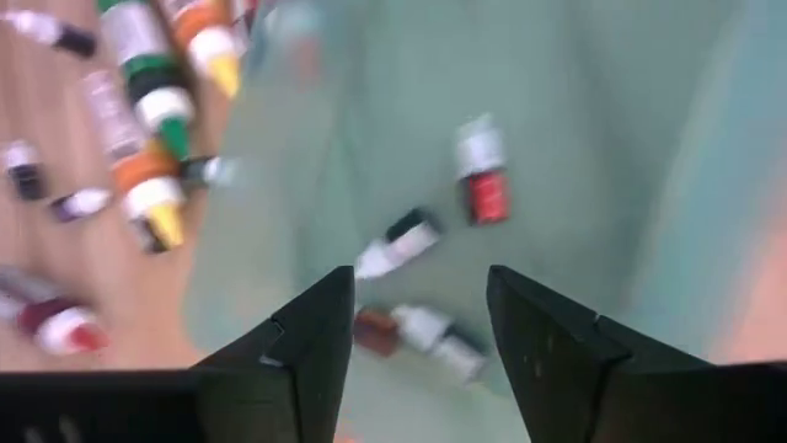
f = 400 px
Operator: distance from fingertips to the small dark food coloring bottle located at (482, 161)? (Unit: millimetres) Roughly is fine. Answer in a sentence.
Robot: Right now, the small dark food coloring bottle located at (482, 161) is 105 millimetres from the gripper tips.
